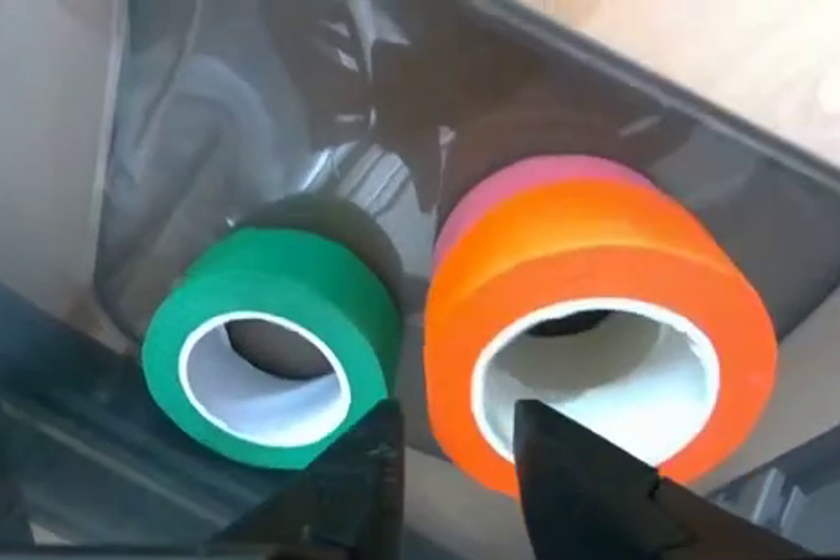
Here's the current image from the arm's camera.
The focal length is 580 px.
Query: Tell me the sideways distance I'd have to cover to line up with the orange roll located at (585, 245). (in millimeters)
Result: Right: 21 millimeters.
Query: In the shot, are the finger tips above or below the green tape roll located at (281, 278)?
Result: Below.
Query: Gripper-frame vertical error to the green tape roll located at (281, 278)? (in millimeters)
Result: Up: 22 millimeters.
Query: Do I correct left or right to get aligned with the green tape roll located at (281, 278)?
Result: Left.
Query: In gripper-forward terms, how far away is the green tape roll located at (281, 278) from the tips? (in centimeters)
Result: 2.9 centimeters.
